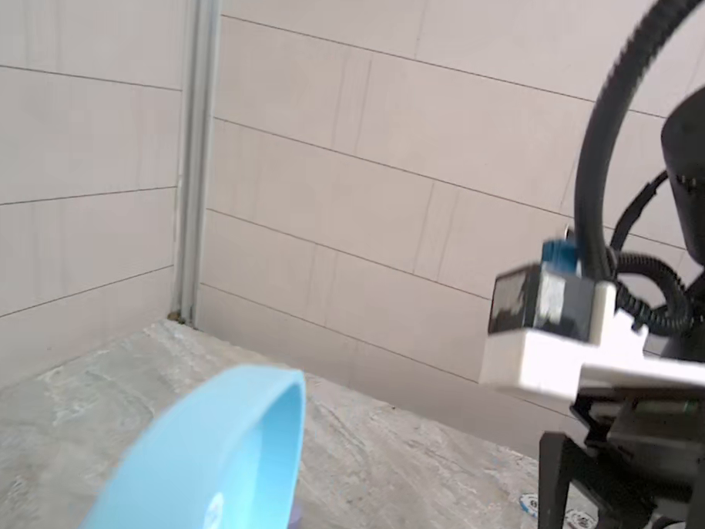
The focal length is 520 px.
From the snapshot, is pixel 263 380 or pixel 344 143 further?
pixel 344 143

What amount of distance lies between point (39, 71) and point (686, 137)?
63.9 cm

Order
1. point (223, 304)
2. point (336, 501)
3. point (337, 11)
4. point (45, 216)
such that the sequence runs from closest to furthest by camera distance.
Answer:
point (336, 501)
point (45, 216)
point (337, 11)
point (223, 304)

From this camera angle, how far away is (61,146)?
65.8 centimetres

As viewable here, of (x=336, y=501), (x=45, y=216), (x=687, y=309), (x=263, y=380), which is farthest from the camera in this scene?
(x=45, y=216)

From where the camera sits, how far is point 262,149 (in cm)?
82.4

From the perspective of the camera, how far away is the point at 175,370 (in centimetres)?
72.3

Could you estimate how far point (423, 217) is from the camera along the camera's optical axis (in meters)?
0.751

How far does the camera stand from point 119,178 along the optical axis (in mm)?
746

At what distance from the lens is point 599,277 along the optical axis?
19.6cm

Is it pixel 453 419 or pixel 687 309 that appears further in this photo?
pixel 453 419

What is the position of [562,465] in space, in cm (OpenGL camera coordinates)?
(10.2, -9.2, -23.5)

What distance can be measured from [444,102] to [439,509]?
1.592 ft

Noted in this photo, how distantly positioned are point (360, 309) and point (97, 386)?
37.4 centimetres

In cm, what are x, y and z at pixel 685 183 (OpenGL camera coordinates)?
(13.4, 2.9, -20.3)

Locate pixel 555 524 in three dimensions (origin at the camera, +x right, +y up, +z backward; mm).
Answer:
(97, -116, -227)

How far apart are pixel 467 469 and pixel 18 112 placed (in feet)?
2.095

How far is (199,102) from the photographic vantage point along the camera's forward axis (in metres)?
0.825

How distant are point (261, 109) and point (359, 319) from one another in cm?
33.0

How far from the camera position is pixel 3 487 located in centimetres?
48.7

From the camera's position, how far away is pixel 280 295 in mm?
865

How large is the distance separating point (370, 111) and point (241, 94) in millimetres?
204

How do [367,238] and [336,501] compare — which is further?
[367,238]
